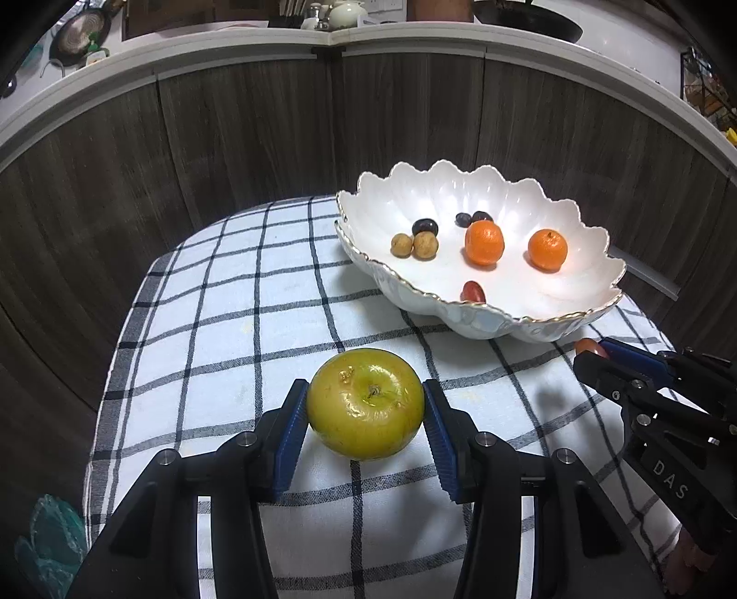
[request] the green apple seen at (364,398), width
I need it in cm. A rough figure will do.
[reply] Looks like 4cm.
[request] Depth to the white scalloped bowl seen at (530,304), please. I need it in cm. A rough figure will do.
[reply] Looks like 23cm.
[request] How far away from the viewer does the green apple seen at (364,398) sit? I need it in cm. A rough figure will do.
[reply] Maybe 10cm.
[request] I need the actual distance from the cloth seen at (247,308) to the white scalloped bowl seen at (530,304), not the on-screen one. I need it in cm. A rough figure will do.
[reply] Somewhere around 26cm.
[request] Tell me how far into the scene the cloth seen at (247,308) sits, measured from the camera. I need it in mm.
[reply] Close to 237mm.
